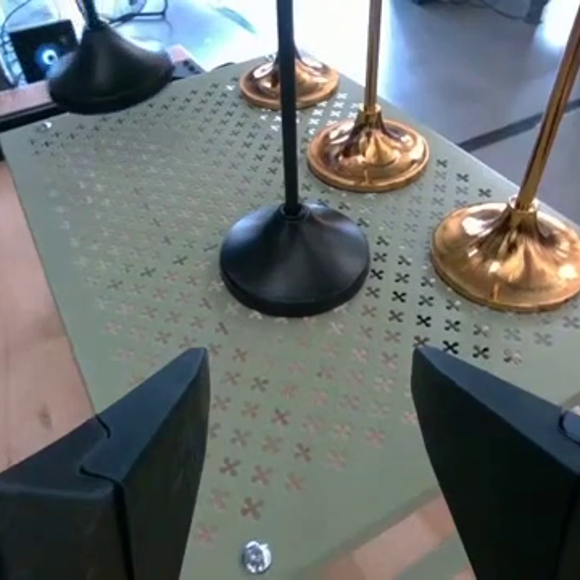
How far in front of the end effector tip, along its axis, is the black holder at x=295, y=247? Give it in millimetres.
116 millimetres
